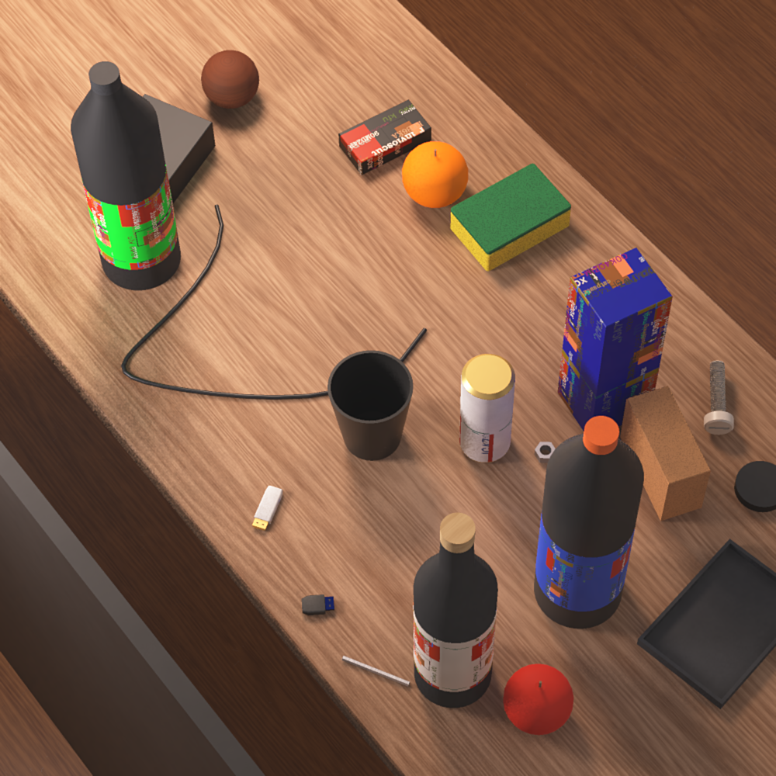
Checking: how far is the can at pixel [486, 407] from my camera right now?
It's about 2.01 m away.
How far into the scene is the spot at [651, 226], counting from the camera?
Depth: 3.26 m.
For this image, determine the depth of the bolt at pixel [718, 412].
It's 2.10 m away.
